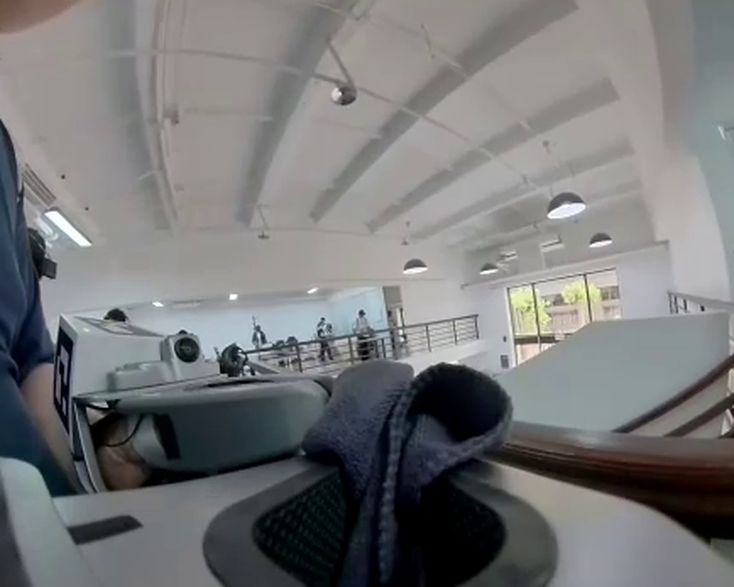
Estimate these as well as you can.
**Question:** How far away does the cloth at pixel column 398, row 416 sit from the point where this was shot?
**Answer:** 3.3 inches.

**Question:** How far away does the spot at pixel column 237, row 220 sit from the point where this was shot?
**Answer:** 187.4 inches.

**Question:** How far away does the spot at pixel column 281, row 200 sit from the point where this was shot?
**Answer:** 177.5 inches.

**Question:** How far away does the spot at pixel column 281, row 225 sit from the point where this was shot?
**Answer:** 196.3 inches.

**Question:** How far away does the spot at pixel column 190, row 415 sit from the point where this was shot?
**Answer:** 3.1 inches.

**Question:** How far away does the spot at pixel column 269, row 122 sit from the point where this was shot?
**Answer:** 106.6 inches.

